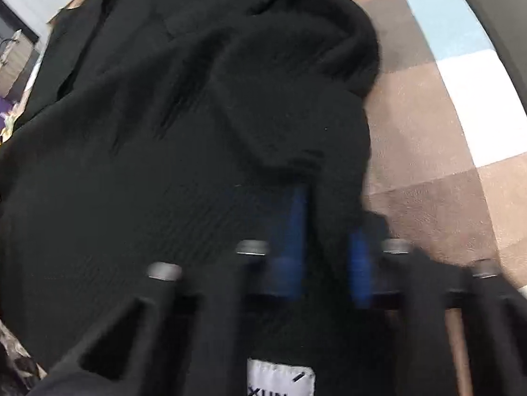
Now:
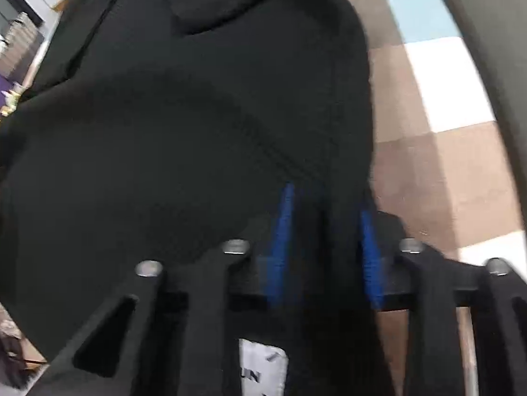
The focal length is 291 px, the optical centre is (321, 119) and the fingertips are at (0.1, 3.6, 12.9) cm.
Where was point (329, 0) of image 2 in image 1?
[339, 8]
